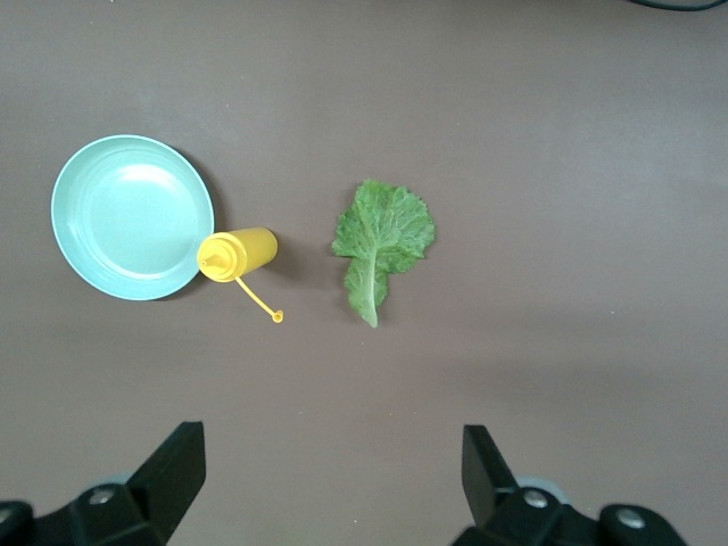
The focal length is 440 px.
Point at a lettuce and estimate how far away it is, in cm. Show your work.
Pixel: (382, 242)
Endpoints: (346, 288), (411, 191)
Apparent size = √((411 - 346)² + (288 - 191)²) = 117 px
Actual size ≈ 14.2 cm
Distance from the camera = focal length · actual size / apparent size = 440 · 14.2 / 117 = 53.4 cm
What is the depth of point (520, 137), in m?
0.52
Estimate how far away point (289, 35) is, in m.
0.51
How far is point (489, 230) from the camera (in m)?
0.54
